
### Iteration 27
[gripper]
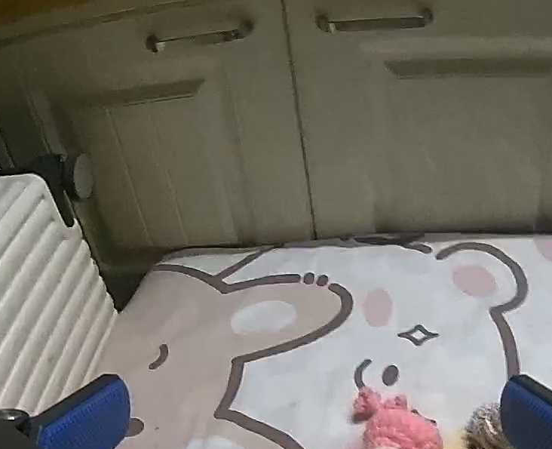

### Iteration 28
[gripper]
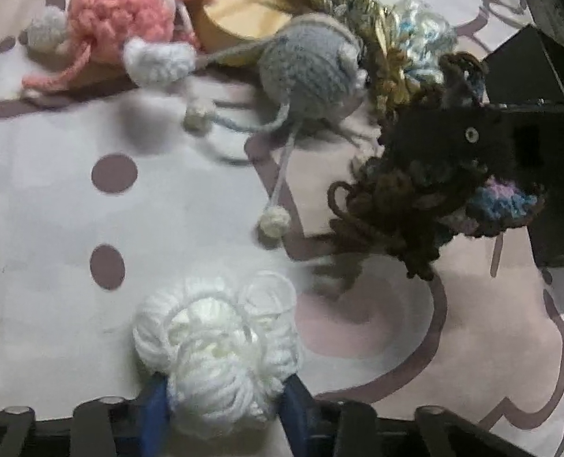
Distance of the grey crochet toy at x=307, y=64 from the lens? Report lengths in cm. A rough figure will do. 19 cm
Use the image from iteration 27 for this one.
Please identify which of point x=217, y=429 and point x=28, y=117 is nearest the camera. Point x=217, y=429
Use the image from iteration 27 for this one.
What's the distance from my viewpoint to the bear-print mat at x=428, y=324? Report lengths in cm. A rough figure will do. 52 cm
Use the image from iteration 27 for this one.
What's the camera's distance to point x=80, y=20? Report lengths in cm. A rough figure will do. 52 cm
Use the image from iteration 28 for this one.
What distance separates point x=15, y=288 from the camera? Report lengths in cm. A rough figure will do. 16 cm
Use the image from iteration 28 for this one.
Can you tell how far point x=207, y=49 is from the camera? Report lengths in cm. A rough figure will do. 21 cm
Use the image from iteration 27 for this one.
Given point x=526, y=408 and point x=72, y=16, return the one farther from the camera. Point x=72, y=16
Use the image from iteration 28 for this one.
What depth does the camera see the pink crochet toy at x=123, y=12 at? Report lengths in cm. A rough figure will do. 17 cm
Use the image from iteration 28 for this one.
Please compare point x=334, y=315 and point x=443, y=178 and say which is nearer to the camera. Point x=443, y=178
